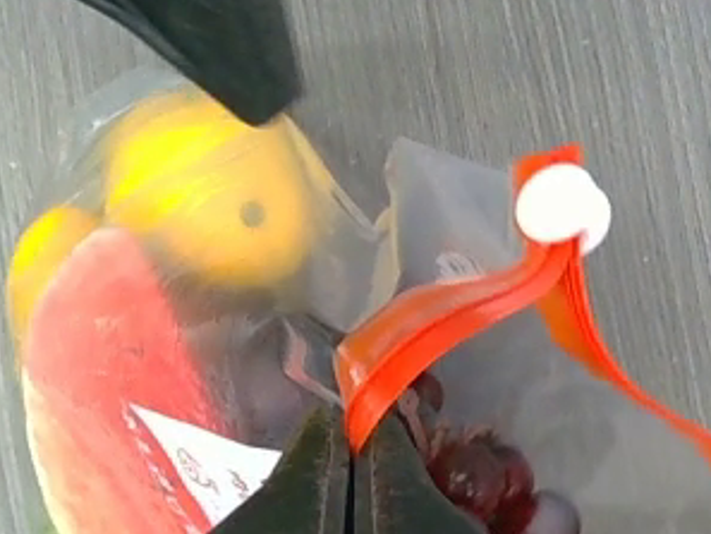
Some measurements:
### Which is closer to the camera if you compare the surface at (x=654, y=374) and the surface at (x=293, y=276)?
That's the surface at (x=293, y=276).

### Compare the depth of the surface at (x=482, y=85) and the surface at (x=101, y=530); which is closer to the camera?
Should be the surface at (x=101, y=530).

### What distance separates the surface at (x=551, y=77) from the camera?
About 40.6 centimetres from the camera.

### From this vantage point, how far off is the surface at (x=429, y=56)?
Around 40.4 centimetres.

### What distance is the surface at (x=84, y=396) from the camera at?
I'd say 25.3 centimetres.

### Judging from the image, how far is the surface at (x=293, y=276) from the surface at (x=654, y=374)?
I'd say 20.4 centimetres.

